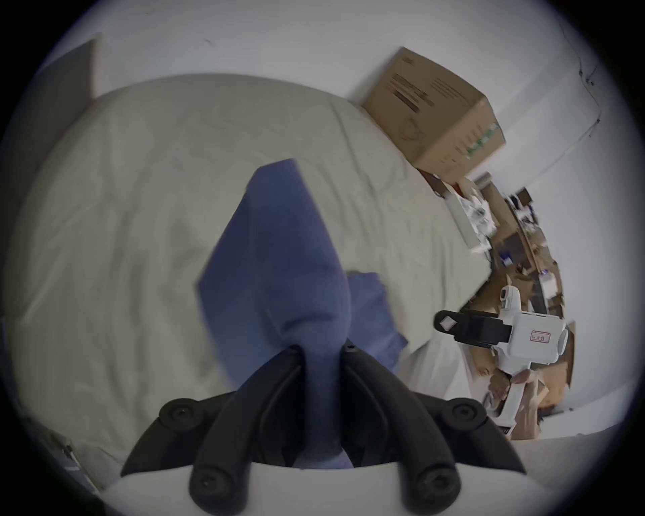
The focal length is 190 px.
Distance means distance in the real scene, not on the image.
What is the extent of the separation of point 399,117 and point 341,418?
109.0cm

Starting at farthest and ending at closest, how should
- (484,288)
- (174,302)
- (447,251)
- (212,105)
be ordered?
(484,288) > (447,251) > (212,105) > (174,302)

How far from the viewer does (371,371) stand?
0.220 ft

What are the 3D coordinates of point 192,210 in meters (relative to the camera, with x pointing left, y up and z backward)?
(0.204, 0.076, -0.250)

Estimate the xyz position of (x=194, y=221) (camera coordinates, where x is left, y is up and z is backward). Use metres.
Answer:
(0.195, 0.057, -0.245)

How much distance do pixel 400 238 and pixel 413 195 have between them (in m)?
0.257

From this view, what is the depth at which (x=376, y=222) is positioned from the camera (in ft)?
1.378

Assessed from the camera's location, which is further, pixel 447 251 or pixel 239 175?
pixel 447 251

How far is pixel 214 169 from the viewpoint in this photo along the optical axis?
11.68 inches

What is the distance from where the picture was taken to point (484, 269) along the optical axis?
696 millimetres

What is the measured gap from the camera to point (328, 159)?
451 millimetres

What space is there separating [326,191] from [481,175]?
9.108 feet

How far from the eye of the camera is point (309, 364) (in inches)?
3.14

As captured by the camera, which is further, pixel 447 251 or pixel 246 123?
pixel 447 251

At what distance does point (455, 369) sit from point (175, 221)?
59.1 centimetres

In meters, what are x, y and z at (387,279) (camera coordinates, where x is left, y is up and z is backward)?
(-0.127, -0.040, -0.362)

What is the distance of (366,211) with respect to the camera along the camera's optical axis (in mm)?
422

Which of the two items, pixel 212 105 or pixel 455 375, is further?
pixel 212 105

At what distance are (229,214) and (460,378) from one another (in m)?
0.556

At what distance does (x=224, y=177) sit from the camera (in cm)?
29.9

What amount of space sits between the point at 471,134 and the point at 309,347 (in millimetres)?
1029

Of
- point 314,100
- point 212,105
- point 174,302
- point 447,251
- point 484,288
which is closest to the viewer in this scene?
point 174,302

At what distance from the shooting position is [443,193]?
0.784 metres
